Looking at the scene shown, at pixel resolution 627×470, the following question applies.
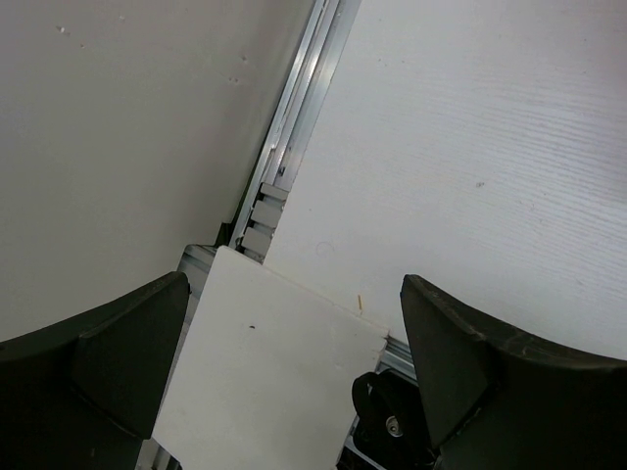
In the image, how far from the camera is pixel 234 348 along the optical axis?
368 mm

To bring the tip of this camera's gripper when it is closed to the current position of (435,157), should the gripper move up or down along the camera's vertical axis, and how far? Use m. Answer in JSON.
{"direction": "up", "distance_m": 0.080}

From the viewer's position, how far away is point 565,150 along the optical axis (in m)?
0.257

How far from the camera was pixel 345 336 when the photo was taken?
0.318 metres

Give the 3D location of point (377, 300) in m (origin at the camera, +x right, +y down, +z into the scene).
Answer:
(0.058, 0.050, 0.312)

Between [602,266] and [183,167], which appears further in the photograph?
[183,167]

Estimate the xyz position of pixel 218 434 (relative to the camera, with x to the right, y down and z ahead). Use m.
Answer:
(-0.084, 0.189, 0.369)

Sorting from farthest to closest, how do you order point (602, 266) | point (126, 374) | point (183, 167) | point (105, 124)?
1. point (183, 167)
2. point (105, 124)
3. point (602, 266)
4. point (126, 374)

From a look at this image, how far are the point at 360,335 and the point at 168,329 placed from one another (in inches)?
8.16

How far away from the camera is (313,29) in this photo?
392 mm

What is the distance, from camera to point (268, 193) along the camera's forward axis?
15.48 inches

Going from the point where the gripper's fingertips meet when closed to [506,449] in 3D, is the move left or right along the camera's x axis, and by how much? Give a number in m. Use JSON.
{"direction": "right", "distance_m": 0.044}

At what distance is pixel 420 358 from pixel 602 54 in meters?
0.260

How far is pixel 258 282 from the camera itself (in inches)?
14.29

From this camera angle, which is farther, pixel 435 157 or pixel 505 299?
pixel 435 157

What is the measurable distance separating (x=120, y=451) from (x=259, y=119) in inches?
14.74

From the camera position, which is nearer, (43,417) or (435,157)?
(43,417)

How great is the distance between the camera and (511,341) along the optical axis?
0.267 ft

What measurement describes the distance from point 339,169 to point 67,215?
0.221m

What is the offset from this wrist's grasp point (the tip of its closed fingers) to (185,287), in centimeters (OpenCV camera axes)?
(-4.3, 0.3, 0.5)

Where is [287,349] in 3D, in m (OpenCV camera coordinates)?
(-0.016, 0.098, 0.342)

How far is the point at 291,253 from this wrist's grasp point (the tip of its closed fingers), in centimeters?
20.6

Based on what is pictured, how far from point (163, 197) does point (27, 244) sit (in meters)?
0.117

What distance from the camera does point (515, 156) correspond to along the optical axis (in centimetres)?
27.2

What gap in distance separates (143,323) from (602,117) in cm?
29.6

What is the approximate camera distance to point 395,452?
11.40 inches

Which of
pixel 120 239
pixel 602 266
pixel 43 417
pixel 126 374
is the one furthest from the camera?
pixel 120 239
